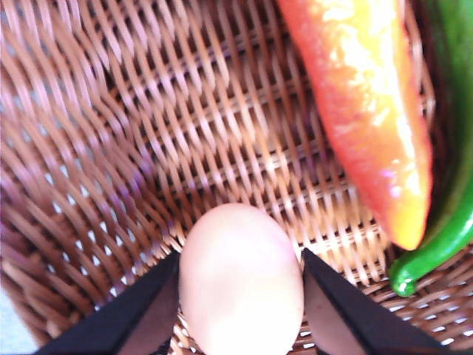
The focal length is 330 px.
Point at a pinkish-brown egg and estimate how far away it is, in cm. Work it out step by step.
Location: (240, 280)
Endpoints: (179, 279), (301, 279)
Size in pixels = 301 - 179 = 122 px
Real size ≈ 4.0 cm
Depth = focal length × real size / size in pixels = 330 × 4.0 / 122 = 10.8 cm
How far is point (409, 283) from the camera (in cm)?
14.1
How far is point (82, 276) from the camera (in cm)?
10.5
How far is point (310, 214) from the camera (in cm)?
14.2
